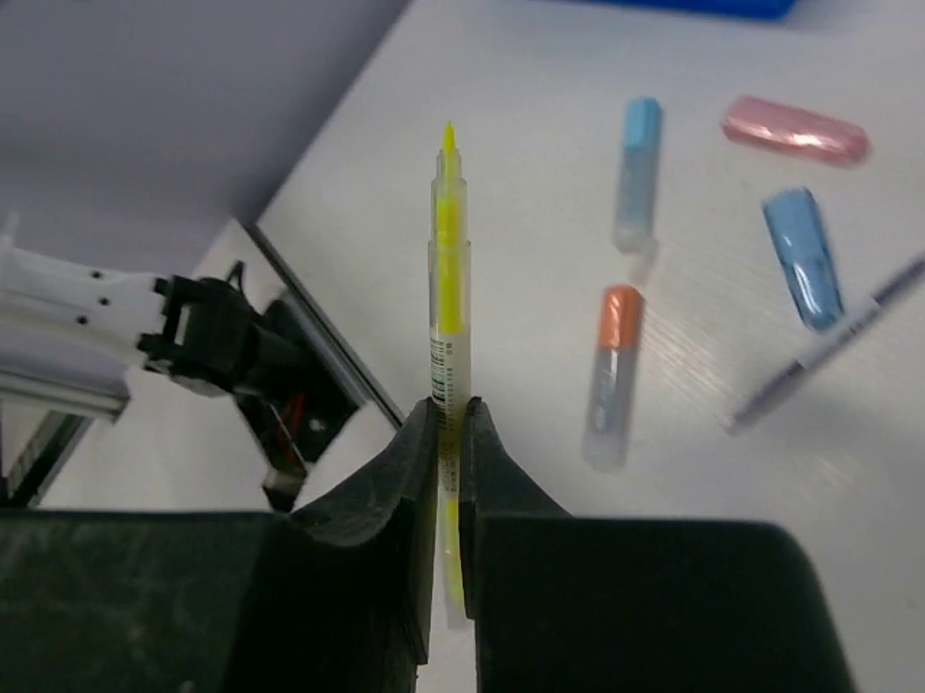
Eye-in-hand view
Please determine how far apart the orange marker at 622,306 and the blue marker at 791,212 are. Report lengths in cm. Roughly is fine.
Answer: About 11 centimeters.
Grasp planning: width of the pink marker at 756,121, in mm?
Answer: About 28 millimeters, judging by the image.
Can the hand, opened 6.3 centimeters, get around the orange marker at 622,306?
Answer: yep
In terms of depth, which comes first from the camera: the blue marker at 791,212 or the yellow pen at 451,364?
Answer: It looks like the yellow pen is nearer.
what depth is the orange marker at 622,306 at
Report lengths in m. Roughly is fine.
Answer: Looks like 0.37 meters.
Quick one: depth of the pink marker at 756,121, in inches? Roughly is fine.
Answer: Depth: 14 inches.
